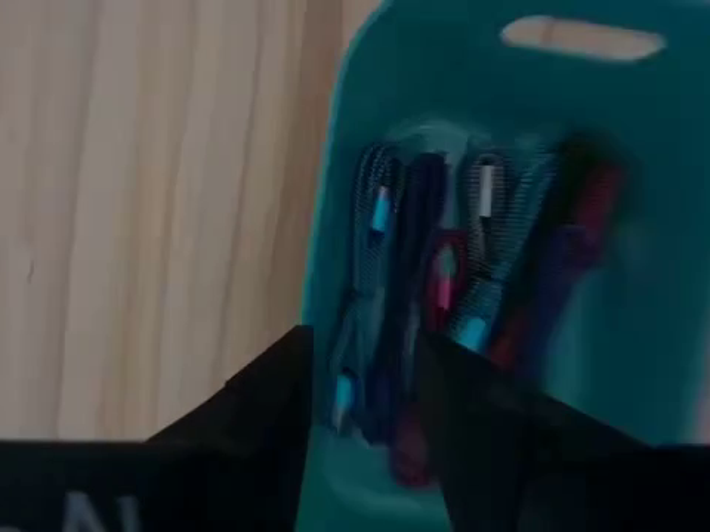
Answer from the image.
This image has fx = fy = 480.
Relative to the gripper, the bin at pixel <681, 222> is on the right.
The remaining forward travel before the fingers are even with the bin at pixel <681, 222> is 13.5 centimeters.
